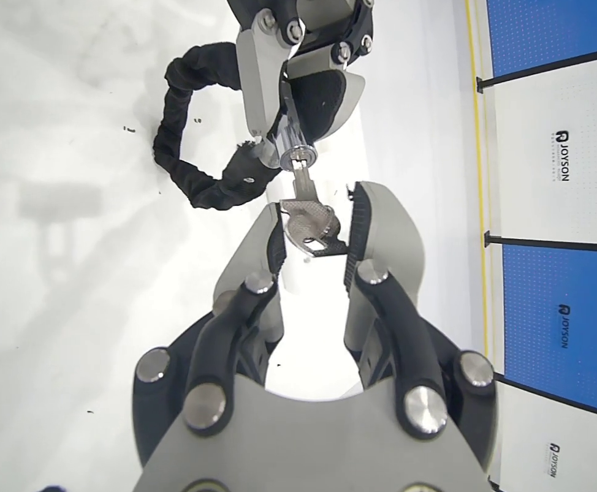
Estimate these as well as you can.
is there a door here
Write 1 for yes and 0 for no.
0
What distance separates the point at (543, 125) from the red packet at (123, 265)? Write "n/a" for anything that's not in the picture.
n/a
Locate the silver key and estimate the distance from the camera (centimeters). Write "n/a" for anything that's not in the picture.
(309, 225), 12.6 cm
